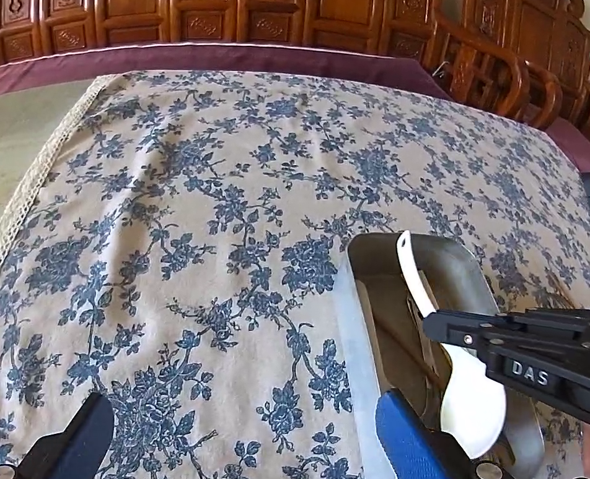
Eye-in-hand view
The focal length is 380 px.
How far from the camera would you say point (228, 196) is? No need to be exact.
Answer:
~0.39 m
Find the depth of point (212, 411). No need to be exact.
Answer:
~0.23 m
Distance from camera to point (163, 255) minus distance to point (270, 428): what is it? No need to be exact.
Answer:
~0.09 m
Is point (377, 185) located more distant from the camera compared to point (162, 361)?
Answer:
Yep
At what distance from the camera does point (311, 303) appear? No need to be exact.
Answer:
~0.31 m
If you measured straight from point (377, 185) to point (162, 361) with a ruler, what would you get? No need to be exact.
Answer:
~0.31 m
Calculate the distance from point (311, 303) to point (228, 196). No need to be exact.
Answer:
~0.15 m
